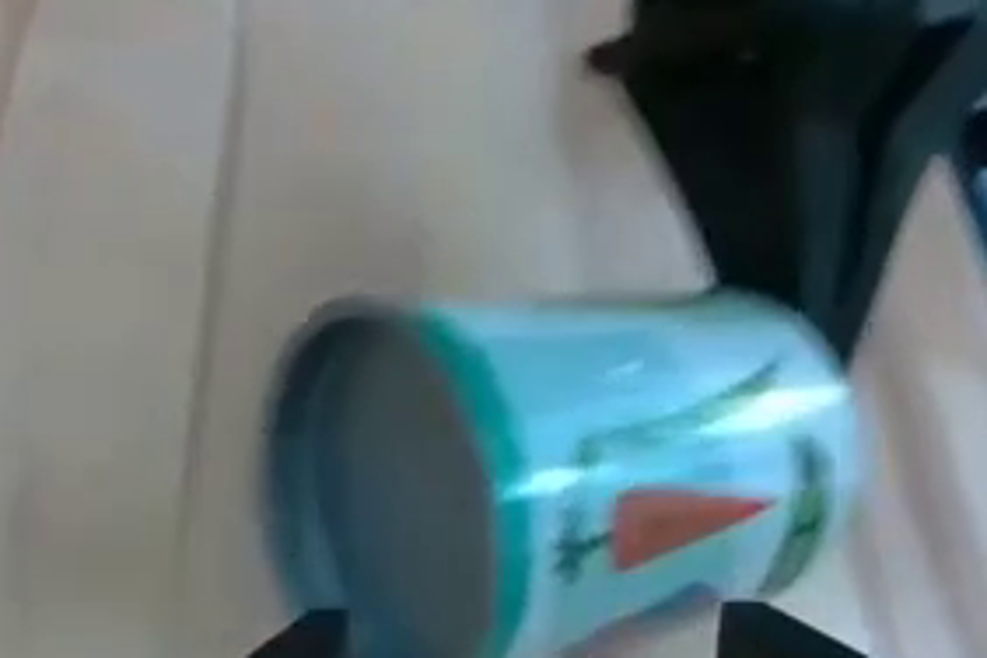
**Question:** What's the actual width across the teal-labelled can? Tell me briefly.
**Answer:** Close to 0.053 metres.

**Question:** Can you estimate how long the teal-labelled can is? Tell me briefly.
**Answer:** around 0.102 metres

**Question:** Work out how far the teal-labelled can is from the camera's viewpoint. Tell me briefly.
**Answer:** 0.159 metres, roughly.

